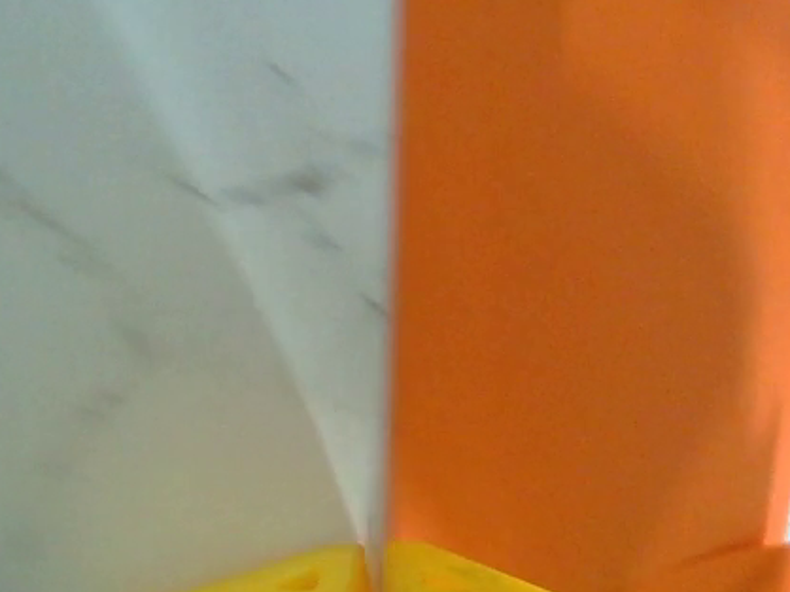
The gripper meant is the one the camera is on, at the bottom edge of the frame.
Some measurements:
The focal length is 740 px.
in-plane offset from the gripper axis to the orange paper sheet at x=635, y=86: 4 centimeters right, then 5 centimeters up
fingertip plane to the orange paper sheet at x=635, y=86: 4 centimeters
